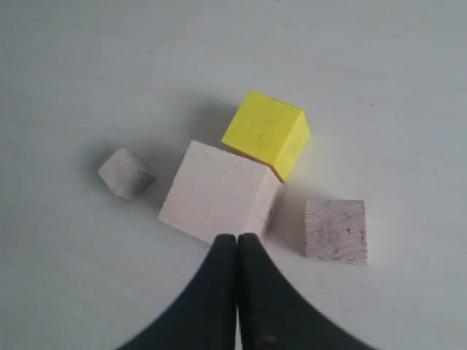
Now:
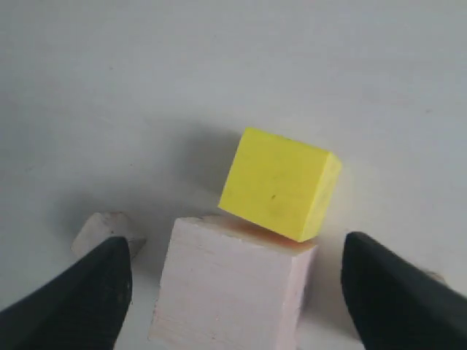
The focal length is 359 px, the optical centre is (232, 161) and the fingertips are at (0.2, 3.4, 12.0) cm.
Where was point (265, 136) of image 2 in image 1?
[261, 96]
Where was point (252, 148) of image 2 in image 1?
[251, 104]
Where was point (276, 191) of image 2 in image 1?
[263, 132]
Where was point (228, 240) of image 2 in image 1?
[226, 154]
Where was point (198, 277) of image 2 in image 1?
[202, 177]
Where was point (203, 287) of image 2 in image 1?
[204, 184]
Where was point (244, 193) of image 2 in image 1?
[241, 133]
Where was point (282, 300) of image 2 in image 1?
[255, 193]
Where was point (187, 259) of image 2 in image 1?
[196, 165]
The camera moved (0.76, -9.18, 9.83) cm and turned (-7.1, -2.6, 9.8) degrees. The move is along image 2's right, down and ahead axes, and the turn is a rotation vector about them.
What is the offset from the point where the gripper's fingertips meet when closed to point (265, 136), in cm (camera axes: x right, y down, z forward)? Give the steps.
In image 1: (261, 96)
Lens distortion: small
With the camera's turn undone = (261, 96) rotated by (7.1, 2.6, -9.8) degrees = (263, 43)
Parallax in y = 43 − 136 = -93 px
Pixels from centre = 43 − 161 = -118 px
Depth = (focal length × move down − pixels from centre × move ahead) ÷ parallax = (359 × (-9.18) − (-118) × 9.83) ÷ (-93) = (-3295.62 − (-1159.94)) ÷ (-93) = -2135.68 ÷ (-93) = 23.0 cm
Right of the camera = (x − centre x) × depth ÷ focal length = (265 − 232) × 23.0 ÷ 359 = 2.1 cm
Down from the camera = (y − centre y) × depth ÷ focal length = (136 − 161) × 23.0 ÷ 359 = -1.6 cm
Offset = (right, down, depth) − fingertips = (2.1, -1.6, 23.0) − (0.2, 3.4, 12.0) = (1.9, -5.0, 11.0) cm
Is that point where the fingertips would close? no
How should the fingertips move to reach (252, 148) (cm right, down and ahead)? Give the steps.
In image 1: (251, 104)
Lens distortion: small
With the camera's turn undone = (251, 104) rotated by (7.1, 2.6, -9.8) degrees = (254, 53)
Parallax in y = 53 − 148 = -95 px
Pixels from centre = 53 − 161 = -108 px
Depth = (focal length × move down − pixels from centre × move ahead) ÷ parallax = (359 × (-9.18) − (-108) × 9.83) ÷ (-95) = (-3295.62 − (-1061.64)) ÷ (-95) = -2233.98 ÷ (-95) = 23.5 cm
Right of the camera = (x − centre x) × depth ÷ focal length = (252 − 232) × 23.5 ÷ 359 = 1.3 cm
Down from the camera = (y − centre y) × depth ÷ focal length = (148 − 161) × 23.5 ÷ 359 = -0.9 cm
Offset = (right, down, depth) − fingertips = (1.3, -0.9, 23.5) − (0.2, 3.4, 12.0) = (1.1, -4.3, 11.5) cm
Is that point where the fingertips would close? no
